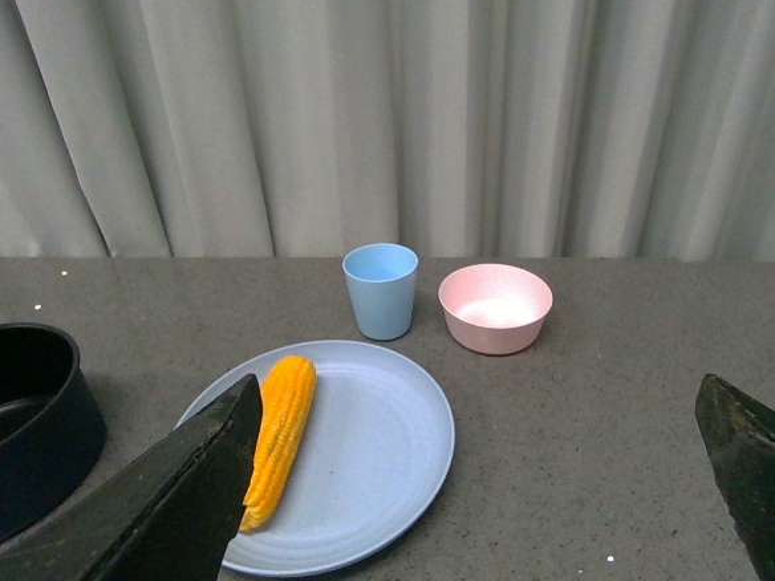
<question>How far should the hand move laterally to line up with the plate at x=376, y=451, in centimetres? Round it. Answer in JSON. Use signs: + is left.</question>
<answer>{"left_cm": 5}</answer>
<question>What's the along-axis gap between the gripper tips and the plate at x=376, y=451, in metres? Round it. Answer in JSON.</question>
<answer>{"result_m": 0.22}</answer>
